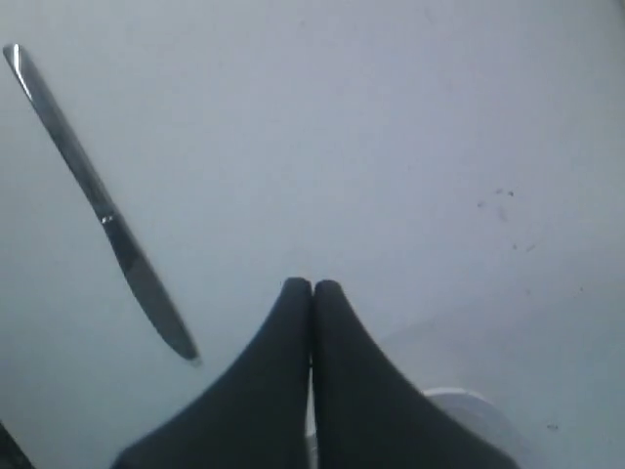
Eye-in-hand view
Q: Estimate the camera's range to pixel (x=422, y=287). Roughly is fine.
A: 0.30 meters
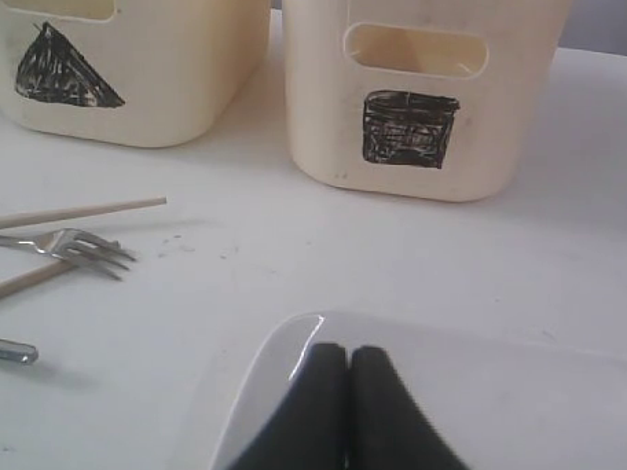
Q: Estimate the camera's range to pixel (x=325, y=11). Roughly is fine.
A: 0.37 meters
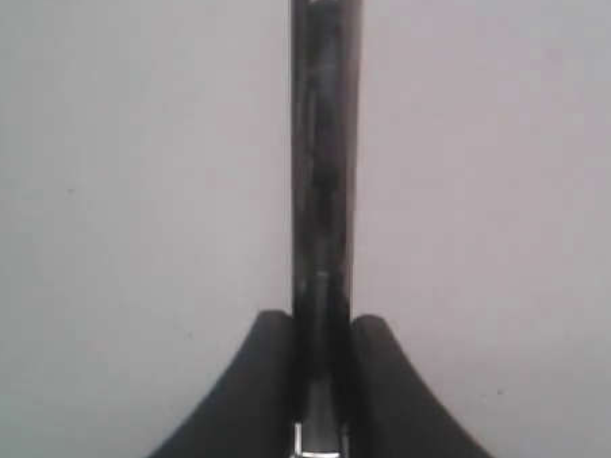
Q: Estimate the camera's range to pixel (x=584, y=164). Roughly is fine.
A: 0.16 meters
